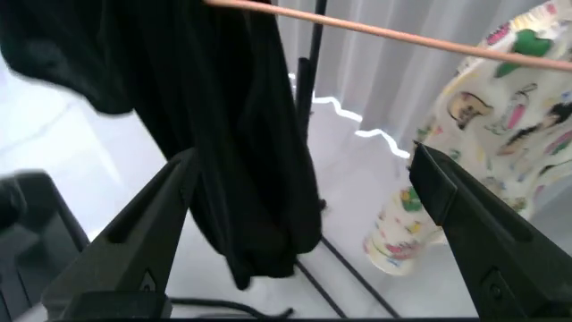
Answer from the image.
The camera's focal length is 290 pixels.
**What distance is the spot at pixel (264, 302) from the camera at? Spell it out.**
one hundred one centimetres

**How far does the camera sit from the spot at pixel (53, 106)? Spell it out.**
one hundred fifty-five centimetres

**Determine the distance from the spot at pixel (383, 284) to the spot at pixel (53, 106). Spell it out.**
one hundred eighty-five centimetres

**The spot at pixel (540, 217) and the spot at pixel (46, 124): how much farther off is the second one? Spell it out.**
forty-six centimetres

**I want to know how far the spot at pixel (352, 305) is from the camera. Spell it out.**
one hundred one centimetres

